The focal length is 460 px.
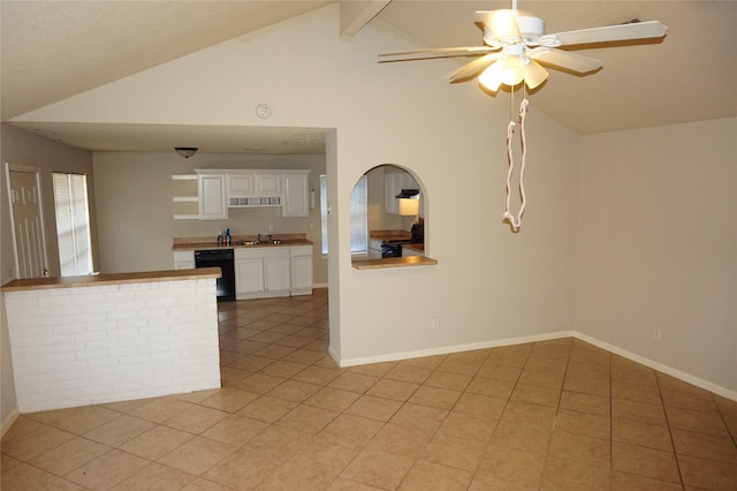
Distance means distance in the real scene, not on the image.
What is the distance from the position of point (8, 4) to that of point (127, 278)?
234 centimetres

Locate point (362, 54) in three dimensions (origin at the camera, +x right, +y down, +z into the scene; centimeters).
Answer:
(-6, -180, 438)

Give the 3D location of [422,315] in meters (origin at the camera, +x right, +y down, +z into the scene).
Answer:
(0.56, 0.73, 4.87)

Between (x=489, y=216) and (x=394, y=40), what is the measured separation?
203cm

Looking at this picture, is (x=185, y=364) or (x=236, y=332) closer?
(x=185, y=364)

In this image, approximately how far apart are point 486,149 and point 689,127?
178cm

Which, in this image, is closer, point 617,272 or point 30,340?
point 30,340

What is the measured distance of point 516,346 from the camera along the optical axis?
521cm

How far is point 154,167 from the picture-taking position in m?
7.21

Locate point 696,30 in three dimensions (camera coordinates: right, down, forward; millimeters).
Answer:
(2028, -1329, 2867)

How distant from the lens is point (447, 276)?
491cm

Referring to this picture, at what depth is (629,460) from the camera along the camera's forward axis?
3.07 metres

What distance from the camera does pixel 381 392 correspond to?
4105 mm

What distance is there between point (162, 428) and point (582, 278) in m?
4.55

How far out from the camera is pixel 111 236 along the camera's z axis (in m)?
7.04

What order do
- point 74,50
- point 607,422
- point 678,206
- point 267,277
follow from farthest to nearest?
point 267,277 > point 678,206 > point 607,422 > point 74,50

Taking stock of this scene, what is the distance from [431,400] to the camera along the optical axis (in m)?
3.95

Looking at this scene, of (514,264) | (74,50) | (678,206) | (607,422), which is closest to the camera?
(74,50)

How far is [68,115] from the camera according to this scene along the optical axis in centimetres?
377

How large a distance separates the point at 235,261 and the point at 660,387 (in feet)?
18.7

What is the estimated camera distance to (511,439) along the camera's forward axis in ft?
10.9

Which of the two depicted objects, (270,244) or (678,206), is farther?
(270,244)

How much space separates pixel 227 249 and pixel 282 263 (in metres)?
0.88
